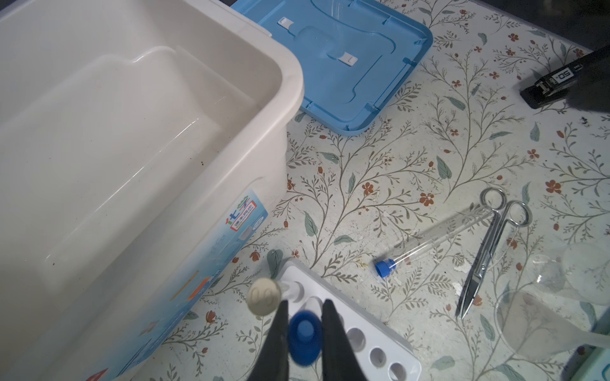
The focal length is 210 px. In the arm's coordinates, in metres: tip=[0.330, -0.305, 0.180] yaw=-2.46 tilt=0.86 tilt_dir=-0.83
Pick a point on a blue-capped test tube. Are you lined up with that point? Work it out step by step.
Blue-capped test tube: at (305, 333)
Spot straight below the gripper: (303, 314)
Error right in the picture ≈ 0.002 m
Error up in the picture ≈ -0.005 m
Picture right, in the arm's axes = (cos(yaw), sin(yaw)) = (cos(-2.46), sin(-2.46)) = (-0.777, -0.630)
Picture up, in the arm's axes = (-sin(yaw), cos(yaw)) = (0.630, -0.777)
Move = error right × picture right + error up × picture up = 0.002 × (-0.777, -0.630) + (-0.005) × (0.630, -0.777) = (-0.005, 0.003) m
Target = tip + move = (0.330, -0.305) + (-0.005, 0.003) = (0.325, -0.302) m
Length of the move = √((-0.005)² + 0.003²) = 0.006 m
Lined up (within 0.02 m)? 0.006 < 0.02, so yes
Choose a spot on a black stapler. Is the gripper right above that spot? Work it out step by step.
Black stapler: at (558, 82)
Spot straight below the gripper: (303, 314)
Error right in the picture ≈ 0.334 m
Error up in the picture ≈ 0.244 m
Picture right, in the arm's axes = (cos(yaw), sin(yaw)) = (cos(-2.46), sin(-2.46)) = (-0.777, -0.630)
Picture up, in the arm's axes = (-sin(yaw), cos(yaw)) = (0.630, -0.777)
Move = error right × picture right + error up × picture up = 0.334 × (-0.777, -0.630) + 0.244 × (0.630, -0.777) = (-0.106, -0.400) m
Target = tip + move = (0.330, -0.305) + (-0.106, -0.400) = (0.224, -0.705) m
Length of the move = √((-0.106)² + (-0.400)²) = 0.414 m
Lined up (within 0.02 m)? 0.414 ≥ 0.02, so no
